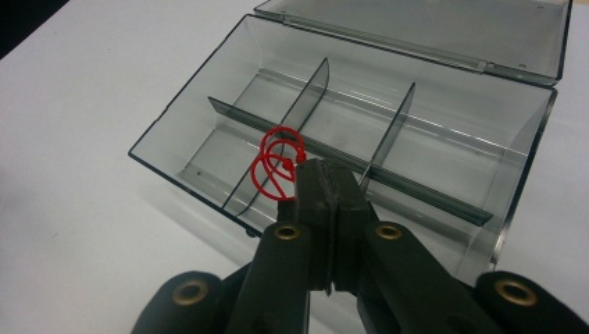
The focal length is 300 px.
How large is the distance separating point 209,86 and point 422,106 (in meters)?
0.138

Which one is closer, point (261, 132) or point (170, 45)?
point (261, 132)

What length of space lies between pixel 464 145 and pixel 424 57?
2.24 inches

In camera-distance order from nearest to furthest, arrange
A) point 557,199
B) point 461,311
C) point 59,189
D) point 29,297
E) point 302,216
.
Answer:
point 461,311 → point 302,216 → point 557,199 → point 29,297 → point 59,189

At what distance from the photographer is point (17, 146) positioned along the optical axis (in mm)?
263

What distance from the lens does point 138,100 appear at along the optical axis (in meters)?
0.257

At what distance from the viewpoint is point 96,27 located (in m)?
0.324

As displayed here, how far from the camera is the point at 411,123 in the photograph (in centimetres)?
18.7

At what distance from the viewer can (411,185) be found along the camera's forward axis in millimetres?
151

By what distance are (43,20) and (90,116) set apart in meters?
0.203

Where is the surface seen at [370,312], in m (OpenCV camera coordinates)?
(0.017, 0.033, 0.069)

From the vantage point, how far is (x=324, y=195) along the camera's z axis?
3.34 inches

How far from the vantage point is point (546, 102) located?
0.133 meters

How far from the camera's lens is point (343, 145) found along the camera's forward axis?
191 millimetres

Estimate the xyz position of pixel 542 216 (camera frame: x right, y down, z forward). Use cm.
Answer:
(12.5, 2.5, 15.1)

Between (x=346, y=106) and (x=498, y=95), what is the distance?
0.085 meters

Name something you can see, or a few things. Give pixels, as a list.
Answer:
- small red wire ring (277, 166)
- clear grey compartment box (445, 139)

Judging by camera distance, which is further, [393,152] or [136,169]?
[136,169]
